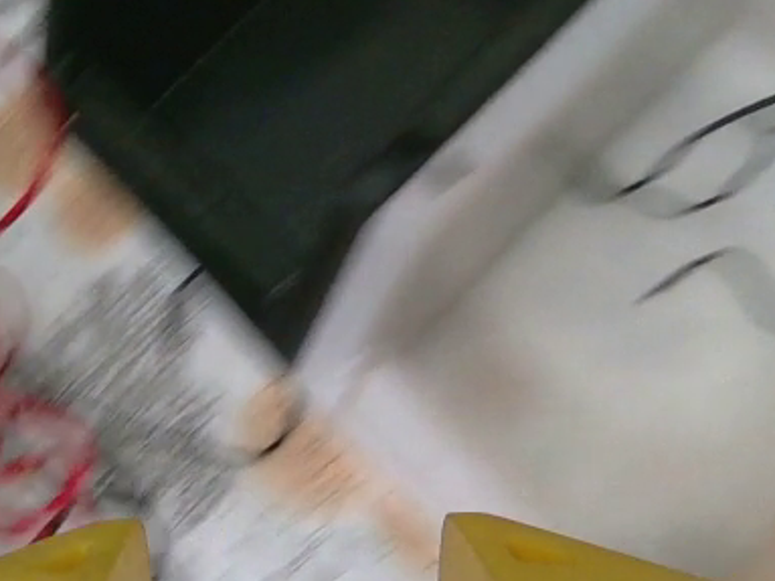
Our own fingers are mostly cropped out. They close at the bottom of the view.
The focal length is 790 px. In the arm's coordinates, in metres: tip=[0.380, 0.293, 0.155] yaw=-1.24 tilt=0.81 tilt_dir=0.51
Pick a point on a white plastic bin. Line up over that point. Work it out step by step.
White plastic bin: pixel (604, 274)
Spot straight below the gripper: (386, 548)
Offset right in the image ≈ 0.067 m
Offset up in the image ≈ 0.071 m
Image right, in the arm's axes = (cos(yaw), sin(yaw)) = (cos(-1.24), sin(-1.24)) = (0.325, -0.946)
Image up, in the arm's axes = (-sin(yaw), cos(yaw)) = (0.946, 0.325)
Move = offset right × image right + offset up × image up = 0.067 × (0.325, -0.946) + 0.071 × (0.946, 0.325) = (0.089, -0.040) m
New position = tip + move = (0.380, 0.293) + (0.089, -0.040) = (0.469, 0.253) m
Length of the move = √(0.089² + (-0.040)²) = 0.098 m
Already lined up (within 0.02 m)? 0.098 ≥ 0.02, so no
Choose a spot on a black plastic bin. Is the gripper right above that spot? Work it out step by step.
Black plastic bin: pixel (381, 11)
Spot straight below the gripper: (386, 548)
Offset right in the image ≈ 0.010 m
Offset up in the image ≈ 0.168 m
Image right, in the arm's axes = (cos(yaw), sin(yaw)) = (cos(-1.24), sin(-1.24)) = (0.325, -0.946)
Image up, in the arm's axes = (-sin(yaw), cos(yaw)) = (0.946, 0.325)
Move = offset right × image right + offset up × image up = 0.010 × (0.325, -0.946) + 0.168 × (0.946, 0.325) = (0.162, 0.045) m
New position = tip + move = (0.380, 0.293) + (0.162, 0.045) = (0.542, 0.338) m
Length of the move = √(0.162² + 0.045²) = 0.168 m
Lined up (within 0.02 m)? 0.168 ≥ 0.02, so no
